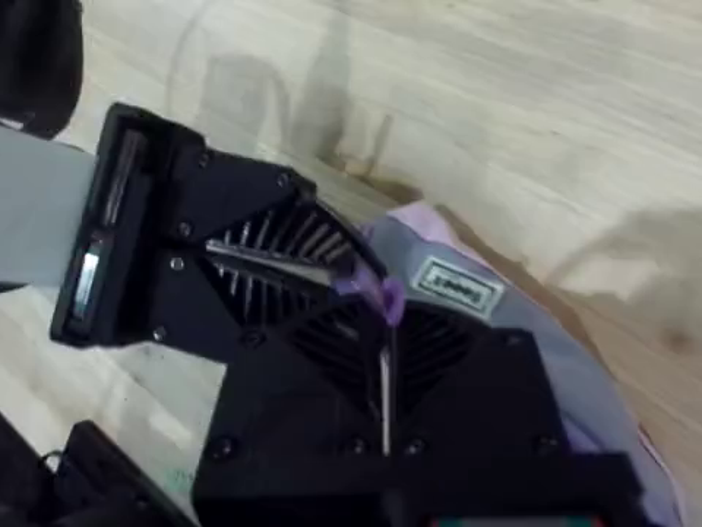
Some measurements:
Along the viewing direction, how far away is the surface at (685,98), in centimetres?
25 cm or so.

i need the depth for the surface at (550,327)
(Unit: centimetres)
I'd estimate 25 cm.

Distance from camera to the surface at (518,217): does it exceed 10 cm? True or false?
true

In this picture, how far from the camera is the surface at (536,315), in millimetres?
Looks like 248 mm.

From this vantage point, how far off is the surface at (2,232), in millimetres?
It's about 198 mm away.

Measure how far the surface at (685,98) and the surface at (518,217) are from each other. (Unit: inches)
About 4 in apart.

